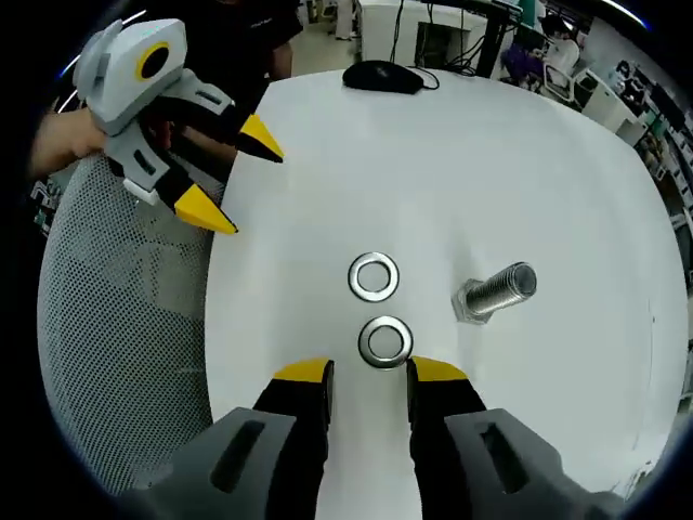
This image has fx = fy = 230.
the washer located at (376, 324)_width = 3.5 centimeters
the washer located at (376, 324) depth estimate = 14.8 centimeters
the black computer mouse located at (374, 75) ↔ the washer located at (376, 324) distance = 30.1 centimeters
